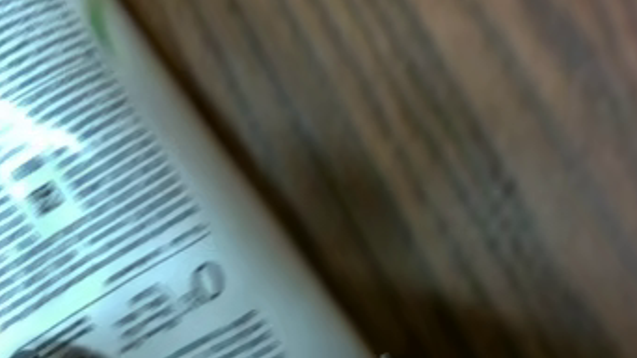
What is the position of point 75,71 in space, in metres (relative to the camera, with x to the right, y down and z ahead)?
(-0.042, -0.019, 0.100)

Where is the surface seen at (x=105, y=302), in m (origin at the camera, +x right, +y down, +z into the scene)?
(-0.034, 0.020, 0.092)

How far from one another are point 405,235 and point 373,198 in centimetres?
1.0

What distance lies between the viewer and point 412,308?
0.132m

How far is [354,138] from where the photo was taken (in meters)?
0.133

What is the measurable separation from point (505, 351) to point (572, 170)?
39 mm

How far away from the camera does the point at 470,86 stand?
13.2cm

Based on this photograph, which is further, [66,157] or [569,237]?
[569,237]

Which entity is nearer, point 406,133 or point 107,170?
point 107,170

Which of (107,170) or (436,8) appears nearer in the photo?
(107,170)

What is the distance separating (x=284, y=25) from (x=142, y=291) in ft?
0.225

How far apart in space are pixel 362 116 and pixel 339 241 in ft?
0.089

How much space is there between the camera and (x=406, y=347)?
0.132 m

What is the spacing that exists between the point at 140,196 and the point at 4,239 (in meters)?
0.024

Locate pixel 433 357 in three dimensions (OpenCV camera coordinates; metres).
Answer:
(0.023, 0.037, 0.131)

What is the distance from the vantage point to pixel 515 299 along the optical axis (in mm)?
131

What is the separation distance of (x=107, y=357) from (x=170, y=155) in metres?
0.035

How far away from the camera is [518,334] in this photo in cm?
13.1

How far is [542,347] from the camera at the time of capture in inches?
5.15

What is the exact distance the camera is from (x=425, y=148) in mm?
132

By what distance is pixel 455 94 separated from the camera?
132 mm
